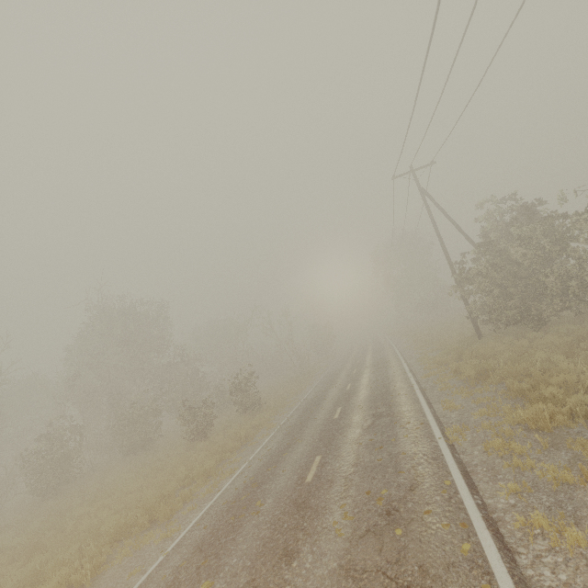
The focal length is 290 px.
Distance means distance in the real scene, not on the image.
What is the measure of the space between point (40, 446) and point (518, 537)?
2526 cm

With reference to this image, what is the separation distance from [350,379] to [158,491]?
1279 centimetres

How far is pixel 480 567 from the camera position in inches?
156

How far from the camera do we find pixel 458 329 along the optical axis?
23.2 m

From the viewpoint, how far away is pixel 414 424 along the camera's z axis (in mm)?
9219

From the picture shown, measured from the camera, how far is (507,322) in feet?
53.9

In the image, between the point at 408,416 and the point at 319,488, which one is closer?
the point at 319,488

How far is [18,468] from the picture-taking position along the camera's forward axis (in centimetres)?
2109

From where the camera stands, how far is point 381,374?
1831 centimetres

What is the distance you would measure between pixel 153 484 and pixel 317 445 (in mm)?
8773

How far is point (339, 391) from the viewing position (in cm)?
1777

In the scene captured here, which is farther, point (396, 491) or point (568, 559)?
point (396, 491)

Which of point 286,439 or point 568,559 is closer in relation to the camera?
point 568,559

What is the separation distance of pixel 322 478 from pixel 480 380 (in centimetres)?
757

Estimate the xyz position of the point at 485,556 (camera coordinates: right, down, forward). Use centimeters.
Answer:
(267, 366, 411)

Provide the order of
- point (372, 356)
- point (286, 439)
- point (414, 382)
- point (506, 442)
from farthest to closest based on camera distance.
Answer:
point (372, 356)
point (414, 382)
point (286, 439)
point (506, 442)

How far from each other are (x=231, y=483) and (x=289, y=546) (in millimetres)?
5347

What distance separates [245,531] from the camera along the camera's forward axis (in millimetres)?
6777

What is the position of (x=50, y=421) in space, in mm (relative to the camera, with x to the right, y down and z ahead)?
(-17087, 8947, 20672)

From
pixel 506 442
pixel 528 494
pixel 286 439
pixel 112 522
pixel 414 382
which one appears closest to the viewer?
pixel 528 494

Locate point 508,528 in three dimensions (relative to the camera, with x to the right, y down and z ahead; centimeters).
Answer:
(331, 363, 454)

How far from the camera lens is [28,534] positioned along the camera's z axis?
13.0 m

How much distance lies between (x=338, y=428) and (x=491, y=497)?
6.44 meters
